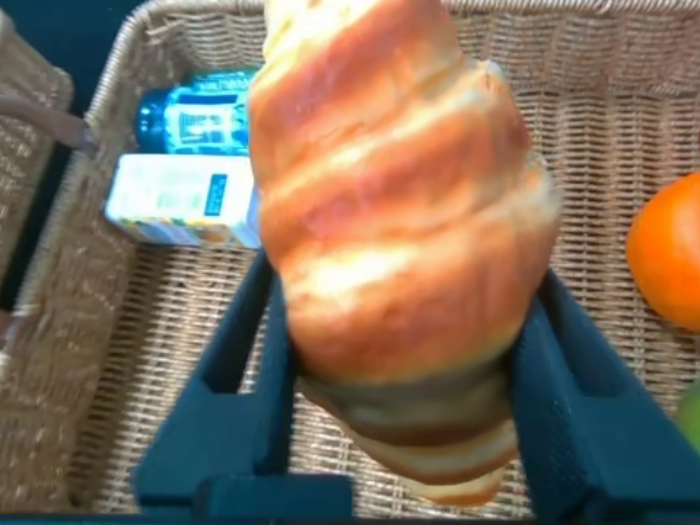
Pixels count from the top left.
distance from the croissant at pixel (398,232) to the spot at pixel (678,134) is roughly 26.7 centimeters
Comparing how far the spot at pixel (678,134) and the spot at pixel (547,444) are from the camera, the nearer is the spot at pixel (547,444).
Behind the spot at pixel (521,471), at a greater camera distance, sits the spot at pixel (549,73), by 4.9 centimeters.
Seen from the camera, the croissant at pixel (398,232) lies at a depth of 8.4 centimeters.
